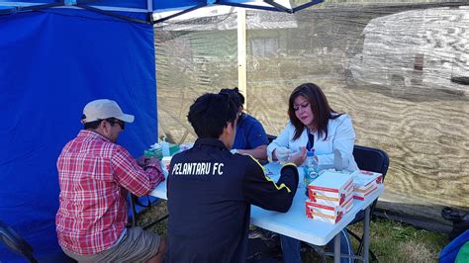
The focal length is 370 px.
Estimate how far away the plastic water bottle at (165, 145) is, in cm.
265.0
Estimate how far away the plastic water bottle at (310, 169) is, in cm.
206.2
